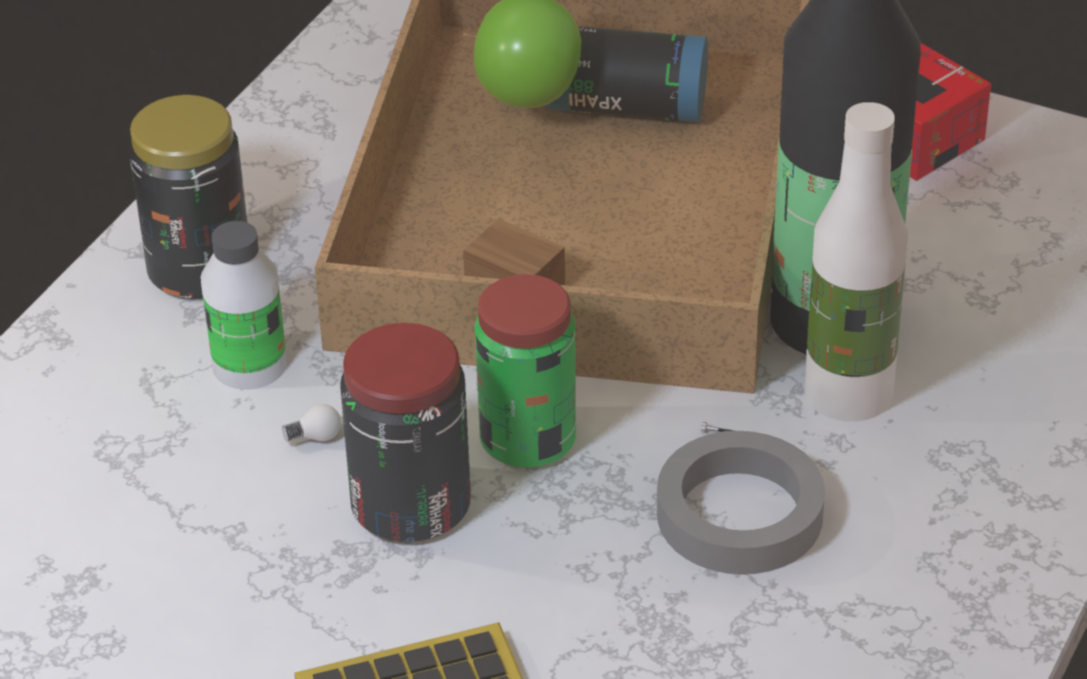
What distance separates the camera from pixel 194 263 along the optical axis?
190.2 centimetres

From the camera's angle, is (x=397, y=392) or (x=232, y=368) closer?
(x=397, y=392)

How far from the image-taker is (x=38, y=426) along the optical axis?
1.833 metres

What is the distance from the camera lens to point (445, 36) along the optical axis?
2164mm

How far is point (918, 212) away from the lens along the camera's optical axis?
78.36 inches

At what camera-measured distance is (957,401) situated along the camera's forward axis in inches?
72.32

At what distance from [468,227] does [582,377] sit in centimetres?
18.0

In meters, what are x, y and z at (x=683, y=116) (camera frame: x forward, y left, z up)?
(2.048, -0.105, 0.168)

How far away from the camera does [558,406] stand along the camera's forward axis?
1762 mm

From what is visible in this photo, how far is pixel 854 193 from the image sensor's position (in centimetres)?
171.6

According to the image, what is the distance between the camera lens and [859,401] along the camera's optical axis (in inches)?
71.34

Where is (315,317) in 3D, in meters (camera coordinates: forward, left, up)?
(1.913, 0.160, 0.015)

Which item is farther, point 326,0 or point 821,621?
point 326,0

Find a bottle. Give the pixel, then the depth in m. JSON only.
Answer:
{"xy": [243, 310], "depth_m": 1.811}

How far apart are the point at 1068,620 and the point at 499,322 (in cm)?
40.0

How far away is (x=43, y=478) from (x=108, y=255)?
9.09 inches

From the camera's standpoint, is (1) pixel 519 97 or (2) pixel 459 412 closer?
(2) pixel 459 412

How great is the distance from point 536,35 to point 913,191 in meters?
0.303
